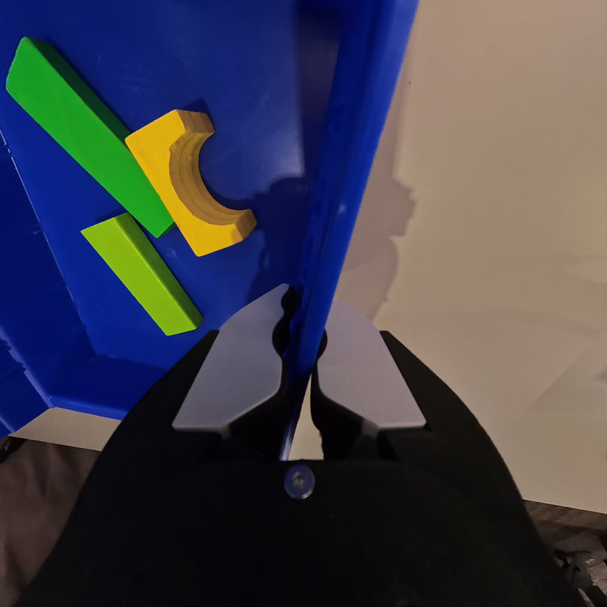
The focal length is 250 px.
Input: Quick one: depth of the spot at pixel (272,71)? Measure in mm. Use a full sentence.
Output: The spot at pixel (272,71) sits 117 millimeters from the camera.
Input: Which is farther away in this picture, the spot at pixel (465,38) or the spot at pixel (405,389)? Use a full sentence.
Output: Of the spot at pixel (465,38) and the spot at pixel (405,389), the one sitting further away is the spot at pixel (465,38).
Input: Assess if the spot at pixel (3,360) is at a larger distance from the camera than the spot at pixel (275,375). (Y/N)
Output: Y.
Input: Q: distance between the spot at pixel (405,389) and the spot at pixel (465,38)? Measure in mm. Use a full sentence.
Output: The spot at pixel (405,389) and the spot at pixel (465,38) are 145 millimeters apart.
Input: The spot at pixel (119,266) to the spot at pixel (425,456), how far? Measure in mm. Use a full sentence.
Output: The distance of the spot at pixel (119,266) from the spot at pixel (425,456) is about 197 millimeters.
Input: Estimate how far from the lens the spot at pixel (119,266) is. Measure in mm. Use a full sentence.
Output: In camera coordinates, the spot at pixel (119,266) has a depth of 170 millimeters.
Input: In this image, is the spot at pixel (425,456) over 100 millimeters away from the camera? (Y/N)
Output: N.
